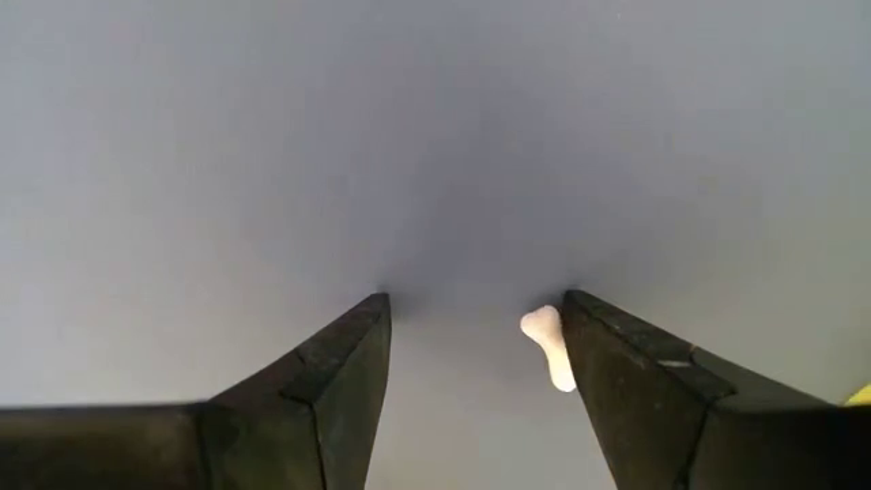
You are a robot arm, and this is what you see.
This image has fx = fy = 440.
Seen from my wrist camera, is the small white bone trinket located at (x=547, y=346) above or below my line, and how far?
Down by 8 mm
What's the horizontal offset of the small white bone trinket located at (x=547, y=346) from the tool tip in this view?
Right by 18 mm
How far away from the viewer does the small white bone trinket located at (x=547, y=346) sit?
~113 mm
